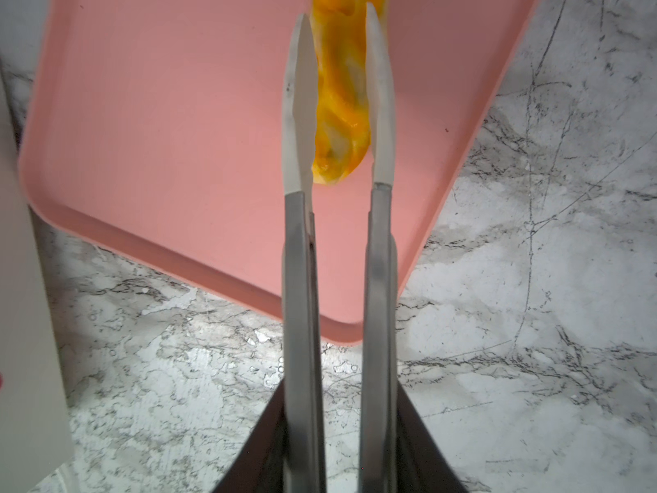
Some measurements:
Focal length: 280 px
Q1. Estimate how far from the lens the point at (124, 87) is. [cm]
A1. 18.9 cm.

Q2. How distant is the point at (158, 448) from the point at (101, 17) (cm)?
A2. 30.9 cm.

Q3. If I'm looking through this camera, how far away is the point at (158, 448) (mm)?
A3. 251 mm.

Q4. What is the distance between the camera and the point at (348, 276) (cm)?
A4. 21.1 cm.

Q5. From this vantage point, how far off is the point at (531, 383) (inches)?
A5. 9.0 in.

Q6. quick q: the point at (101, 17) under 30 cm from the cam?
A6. Yes.

